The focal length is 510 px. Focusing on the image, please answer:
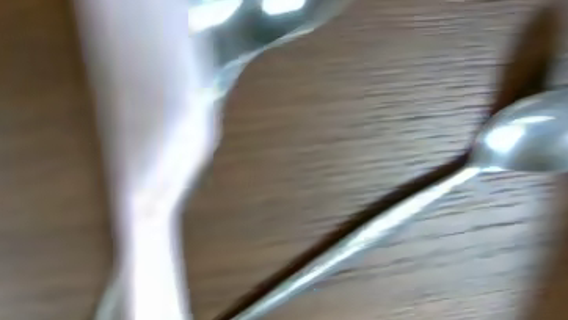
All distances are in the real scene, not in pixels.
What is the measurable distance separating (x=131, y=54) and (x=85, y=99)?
0.050ft

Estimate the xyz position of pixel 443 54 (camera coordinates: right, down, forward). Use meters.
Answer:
(0.037, -0.025, 0.126)

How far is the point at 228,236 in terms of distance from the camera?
0.438 feet

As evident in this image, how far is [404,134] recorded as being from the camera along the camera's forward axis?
13.4 cm

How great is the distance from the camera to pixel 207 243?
133 mm

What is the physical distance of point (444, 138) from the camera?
0.456ft

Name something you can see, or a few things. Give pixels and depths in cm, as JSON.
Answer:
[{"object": "knife", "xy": [143, 201], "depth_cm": 11.8}]

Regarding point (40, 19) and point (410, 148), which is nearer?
point (40, 19)

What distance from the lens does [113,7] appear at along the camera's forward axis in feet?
0.309

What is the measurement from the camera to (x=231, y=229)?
133 mm

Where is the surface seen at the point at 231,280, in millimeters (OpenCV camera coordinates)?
(-15, 34, 142)

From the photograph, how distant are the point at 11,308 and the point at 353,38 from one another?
109mm

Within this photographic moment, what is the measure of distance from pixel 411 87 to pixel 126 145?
2.72 inches

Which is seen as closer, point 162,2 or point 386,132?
point 162,2

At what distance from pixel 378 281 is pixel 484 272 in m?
0.037

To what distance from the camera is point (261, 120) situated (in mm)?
120

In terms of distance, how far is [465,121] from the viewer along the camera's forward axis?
0.452ft

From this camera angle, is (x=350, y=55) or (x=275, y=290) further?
(x=275, y=290)
